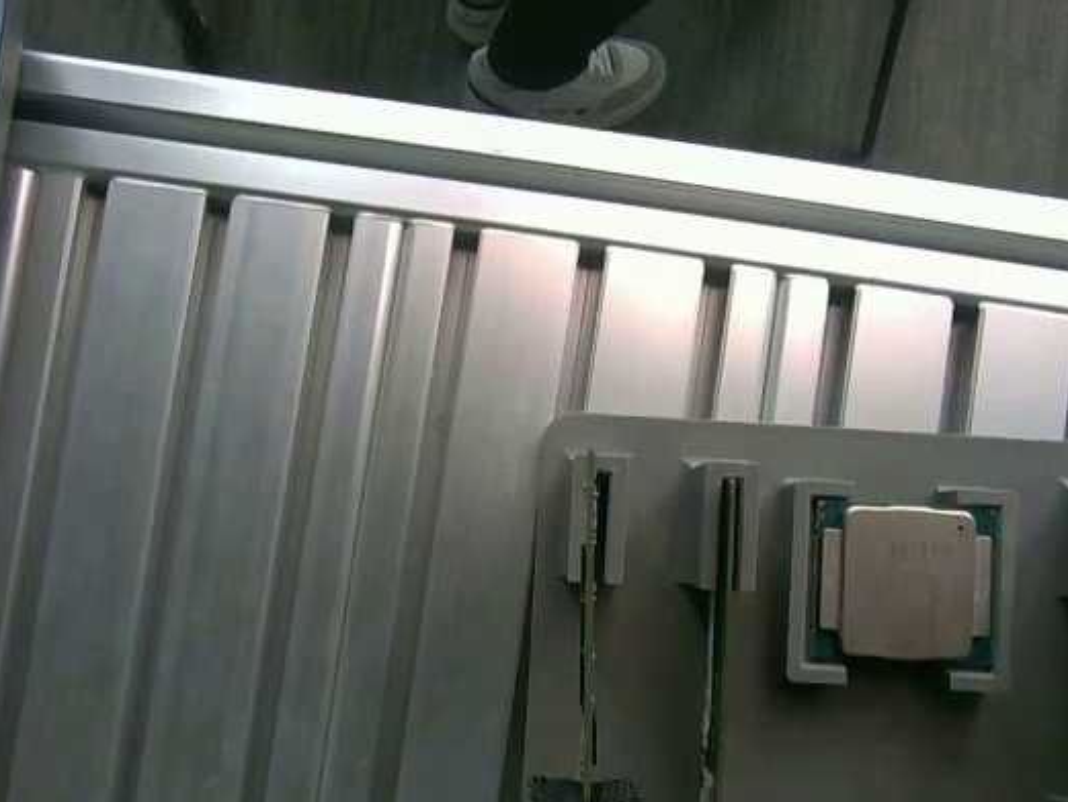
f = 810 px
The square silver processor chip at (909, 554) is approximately 3.7 centimeters in width.
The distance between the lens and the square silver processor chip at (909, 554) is 22.6 centimeters.
